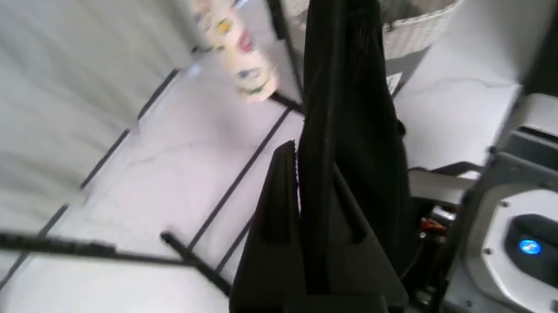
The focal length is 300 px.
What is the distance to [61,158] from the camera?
3.949 ft

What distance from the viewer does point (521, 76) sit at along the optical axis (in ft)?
3.588

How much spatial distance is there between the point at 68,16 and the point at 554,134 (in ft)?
4.402

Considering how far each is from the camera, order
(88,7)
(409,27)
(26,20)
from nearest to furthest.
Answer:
1. (409,27)
2. (26,20)
3. (88,7)

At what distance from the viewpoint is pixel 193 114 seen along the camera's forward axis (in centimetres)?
136.4

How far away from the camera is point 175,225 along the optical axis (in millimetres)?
1176

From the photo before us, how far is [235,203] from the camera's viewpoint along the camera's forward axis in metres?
1.162

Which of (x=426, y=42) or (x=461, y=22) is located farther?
(x=461, y=22)

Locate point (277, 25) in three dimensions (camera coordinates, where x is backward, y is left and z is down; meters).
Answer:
(-0.764, 0.005, -0.338)

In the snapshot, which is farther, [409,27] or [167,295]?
[167,295]

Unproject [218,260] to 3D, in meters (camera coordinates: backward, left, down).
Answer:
(-1.091, 0.223, 0.386)

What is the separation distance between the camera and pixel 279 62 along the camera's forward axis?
1.355 metres

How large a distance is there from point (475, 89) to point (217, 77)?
1.078m

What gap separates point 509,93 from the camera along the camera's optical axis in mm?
1080

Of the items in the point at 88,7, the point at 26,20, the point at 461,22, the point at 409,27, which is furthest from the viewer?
the point at 461,22

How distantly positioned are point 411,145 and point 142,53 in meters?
1.188

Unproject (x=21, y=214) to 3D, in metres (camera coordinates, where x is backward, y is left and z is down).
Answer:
(-1.159, 1.036, 0.235)

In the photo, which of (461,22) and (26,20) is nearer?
(26,20)

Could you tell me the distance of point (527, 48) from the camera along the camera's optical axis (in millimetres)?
1133

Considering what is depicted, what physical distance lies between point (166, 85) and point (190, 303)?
0.996m

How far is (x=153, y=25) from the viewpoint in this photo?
1.263 metres

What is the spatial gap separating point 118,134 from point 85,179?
24.6 centimetres

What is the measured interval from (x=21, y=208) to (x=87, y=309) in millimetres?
479
